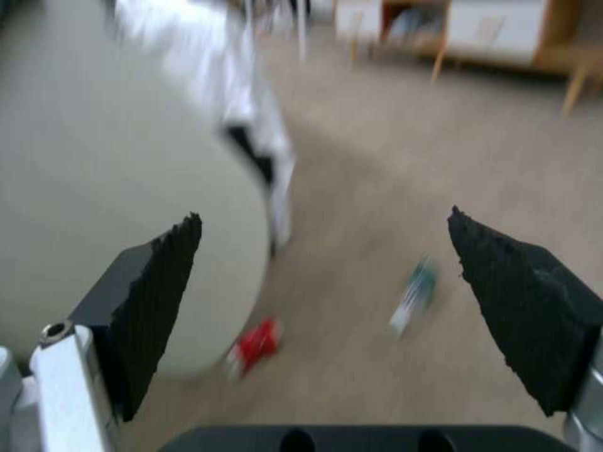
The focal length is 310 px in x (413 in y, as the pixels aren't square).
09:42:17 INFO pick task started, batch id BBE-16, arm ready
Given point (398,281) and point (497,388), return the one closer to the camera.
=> point (497,388)
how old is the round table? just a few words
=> can't tell from the photo
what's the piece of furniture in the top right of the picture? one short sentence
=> it's a low wooden cabinet with white fronts and slanted legs.
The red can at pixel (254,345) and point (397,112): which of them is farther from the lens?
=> point (397,112)
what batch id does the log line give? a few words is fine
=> batch id BBE-16
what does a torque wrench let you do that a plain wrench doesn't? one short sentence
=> it lets you tighten a bolt to a set torque.
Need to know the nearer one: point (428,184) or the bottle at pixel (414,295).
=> the bottle at pixel (414,295)
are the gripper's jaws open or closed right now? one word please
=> open
